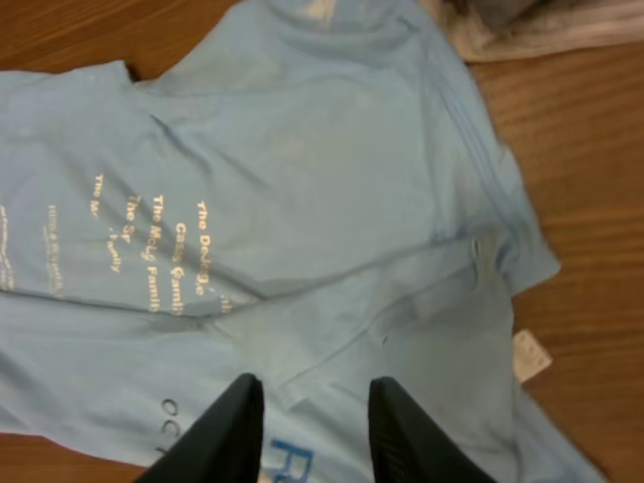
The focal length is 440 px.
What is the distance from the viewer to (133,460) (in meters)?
0.342

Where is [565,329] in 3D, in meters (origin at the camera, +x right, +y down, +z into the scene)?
(0.149, 0.054, 0.267)

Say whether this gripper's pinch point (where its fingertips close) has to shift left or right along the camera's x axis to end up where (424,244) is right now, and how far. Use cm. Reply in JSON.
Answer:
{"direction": "right", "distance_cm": 6.9}

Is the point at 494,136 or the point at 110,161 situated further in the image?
the point at 110,161

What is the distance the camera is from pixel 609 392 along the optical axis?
26.3 centimetres

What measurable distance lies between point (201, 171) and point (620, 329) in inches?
11.55

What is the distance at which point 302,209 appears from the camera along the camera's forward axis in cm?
30.5

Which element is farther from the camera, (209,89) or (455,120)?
(209,89)

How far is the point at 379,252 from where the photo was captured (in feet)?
0.962

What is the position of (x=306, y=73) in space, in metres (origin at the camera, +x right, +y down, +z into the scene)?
(-0.011, -0.116, 0.297)

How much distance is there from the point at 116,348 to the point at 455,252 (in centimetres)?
27.6

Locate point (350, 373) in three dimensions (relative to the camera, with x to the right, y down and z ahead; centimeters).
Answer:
(2.0, 9.1, 30.0)

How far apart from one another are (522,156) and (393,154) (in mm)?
78

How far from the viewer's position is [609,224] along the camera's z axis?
257mm

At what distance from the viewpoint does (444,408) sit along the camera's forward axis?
11.28 inches

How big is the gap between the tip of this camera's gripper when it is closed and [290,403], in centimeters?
22.9

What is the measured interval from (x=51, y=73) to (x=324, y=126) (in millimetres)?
240

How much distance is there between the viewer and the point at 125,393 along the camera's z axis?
0.352 meters

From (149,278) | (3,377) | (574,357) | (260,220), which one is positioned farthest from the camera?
(3,377)

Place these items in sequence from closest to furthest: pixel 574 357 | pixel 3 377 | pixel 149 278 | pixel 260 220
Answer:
1. pixel 574 357
2. pixel 260 220
3. pixel 149 278
4. pixel 3 377

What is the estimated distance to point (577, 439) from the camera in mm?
269

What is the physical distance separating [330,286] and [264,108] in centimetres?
13.4

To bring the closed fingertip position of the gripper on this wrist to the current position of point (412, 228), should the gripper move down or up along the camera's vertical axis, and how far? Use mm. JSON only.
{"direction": "up", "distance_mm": 43}

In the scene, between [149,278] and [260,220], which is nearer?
[260,220]

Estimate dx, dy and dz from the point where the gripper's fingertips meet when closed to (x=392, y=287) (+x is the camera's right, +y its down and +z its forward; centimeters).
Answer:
(4.9, -0.4, 19.7)

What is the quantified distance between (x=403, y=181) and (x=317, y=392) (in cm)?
15.6

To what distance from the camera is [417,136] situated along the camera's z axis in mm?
282
